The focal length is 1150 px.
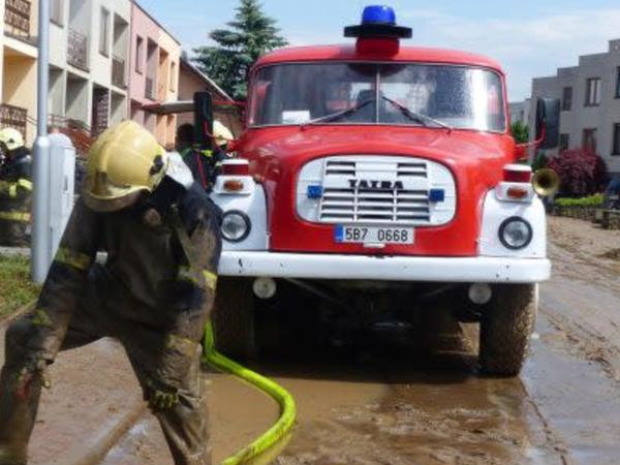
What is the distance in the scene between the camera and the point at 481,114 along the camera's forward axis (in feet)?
31.1

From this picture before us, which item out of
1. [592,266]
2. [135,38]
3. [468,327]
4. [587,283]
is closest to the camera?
[468,327]

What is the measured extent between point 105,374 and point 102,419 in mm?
1433

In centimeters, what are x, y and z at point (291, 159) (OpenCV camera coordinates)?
(-13, -52, 823)

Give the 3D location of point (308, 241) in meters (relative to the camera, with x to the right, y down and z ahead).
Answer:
(-0.01, 0.06, 8.13)

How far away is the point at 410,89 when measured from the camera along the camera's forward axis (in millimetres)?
9475

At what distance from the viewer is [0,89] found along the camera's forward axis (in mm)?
28763

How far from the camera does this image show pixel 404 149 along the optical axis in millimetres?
8220

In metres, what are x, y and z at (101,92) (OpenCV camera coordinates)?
(-7.77, -5.23, 42.66)

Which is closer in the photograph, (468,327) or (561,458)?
(561,458)

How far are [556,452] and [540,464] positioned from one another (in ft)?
1.04

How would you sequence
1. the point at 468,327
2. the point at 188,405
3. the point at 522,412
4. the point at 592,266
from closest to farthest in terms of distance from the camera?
the point at 188,405 → the point at 522,412 → the point at 468,327 → the point at 592,266

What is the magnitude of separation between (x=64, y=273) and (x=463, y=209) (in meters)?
4.02

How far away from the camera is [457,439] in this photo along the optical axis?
22.1ft

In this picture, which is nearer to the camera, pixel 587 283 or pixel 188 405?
pixel 188 405

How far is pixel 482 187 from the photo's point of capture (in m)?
8.32

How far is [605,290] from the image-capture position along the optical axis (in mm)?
15761

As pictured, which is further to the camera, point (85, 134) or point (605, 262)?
point (85, 134)

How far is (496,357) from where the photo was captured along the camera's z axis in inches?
337

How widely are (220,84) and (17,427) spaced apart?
56429 millimetres

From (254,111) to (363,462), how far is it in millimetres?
4289

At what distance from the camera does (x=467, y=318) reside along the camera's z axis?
924 cm

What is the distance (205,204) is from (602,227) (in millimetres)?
31923
